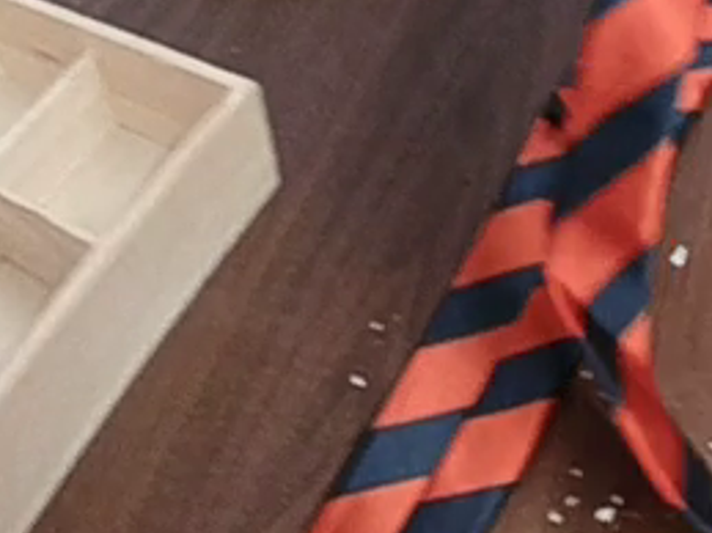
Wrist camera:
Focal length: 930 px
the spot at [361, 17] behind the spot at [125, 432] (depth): 10.6 centimetres.
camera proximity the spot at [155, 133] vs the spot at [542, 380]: The spot at [542, 380].
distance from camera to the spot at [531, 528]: 27.2 centimetres.
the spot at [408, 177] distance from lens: 35.3 centimetres.
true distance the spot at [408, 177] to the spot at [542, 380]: 10.1 centimetres.
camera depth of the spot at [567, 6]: 40.6 centimetres.
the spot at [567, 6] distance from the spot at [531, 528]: 24.5 centimetres.
